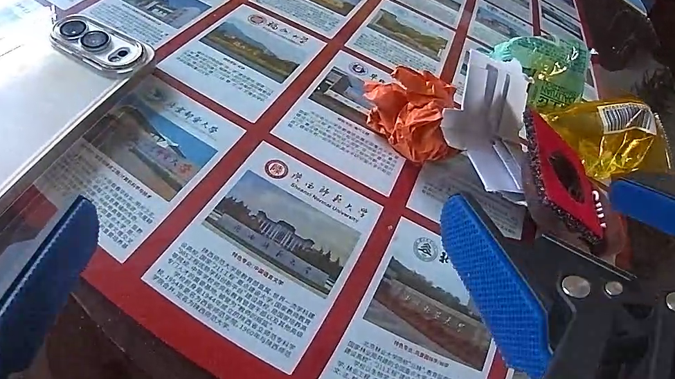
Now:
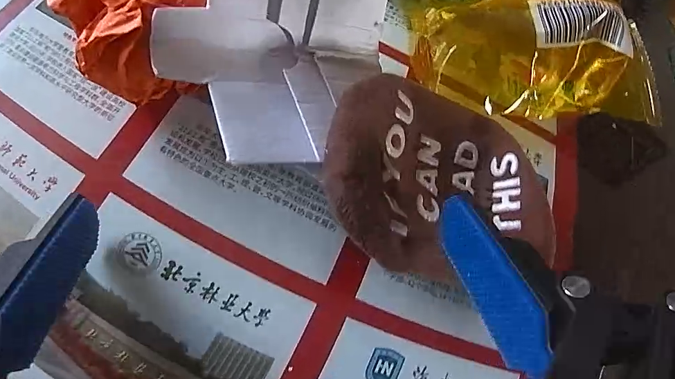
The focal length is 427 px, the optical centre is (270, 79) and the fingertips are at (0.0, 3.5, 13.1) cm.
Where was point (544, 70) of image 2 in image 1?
[605, 148]
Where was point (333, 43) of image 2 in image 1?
[510, 133]
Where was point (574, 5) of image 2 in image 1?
[623, 108]
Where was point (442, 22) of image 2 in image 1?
[551, 122]
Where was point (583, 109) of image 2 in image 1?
[627, 170]
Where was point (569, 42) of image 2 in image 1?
[620, 130]
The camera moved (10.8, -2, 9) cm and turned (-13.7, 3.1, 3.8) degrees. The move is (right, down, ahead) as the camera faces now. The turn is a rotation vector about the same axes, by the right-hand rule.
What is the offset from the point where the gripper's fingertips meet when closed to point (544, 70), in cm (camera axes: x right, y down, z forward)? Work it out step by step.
In image 1: (605, 148)
Lens distortion: too large to triangulate
Depth ~ 15.2 cm
Right of the camera ~ 11.5 cm
Down from the camera ~ -0.4 cm
From the fingertips = (right, down, depth) - fingertips = (11.5, -0.4, 15.2) - (0.0, 3.5, 13.1) = (11.5, -3.9, 2.1) cm
Would closing now pinch that exact spot? no
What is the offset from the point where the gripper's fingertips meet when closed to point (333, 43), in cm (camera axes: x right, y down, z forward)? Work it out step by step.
In image 1: (510, 133)
Lens distortion: too large to triangulate
Depth ~ 14.1 cm
Right of the camera = (x - centre x) * depth / focal length = (333 - 270) * 14.1 / 427 = 2.1 cm
Down from the camera = (y - centre y) * depth / focal length = (43 - 79) * 14.1 / 427 = -1.2 cm
From the fingertips = (right, down, depth) - fingertips = (2.1, -1.2, 14.1) - (0.0, 3.5, 13.1) = (2.1, -4.7, 1.0) cm
Would closing now pinch that exact spot? no
